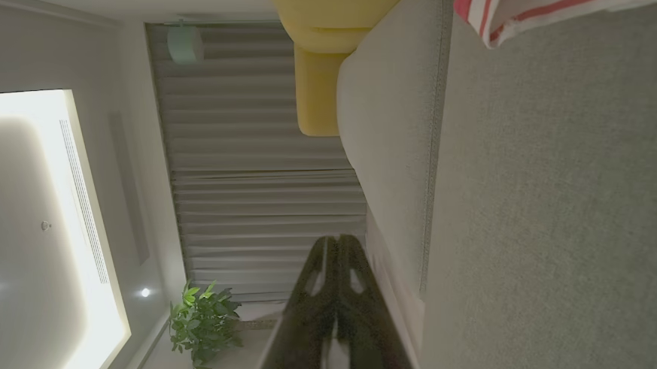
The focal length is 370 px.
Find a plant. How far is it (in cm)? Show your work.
Location: (203, 318)
Endpoints: (168, 330), (235, 328)
Size in the image = √((235 − 168)² + (330 − 328)²) = 67 px
Real size ≈ 58.1 cm
Distance = focal length × real size ÷ size in the image = 370 × 58.1 ÷ 67 = 320.9 cm
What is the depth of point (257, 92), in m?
3.447
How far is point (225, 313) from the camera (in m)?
3.426
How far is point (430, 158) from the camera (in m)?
0.564
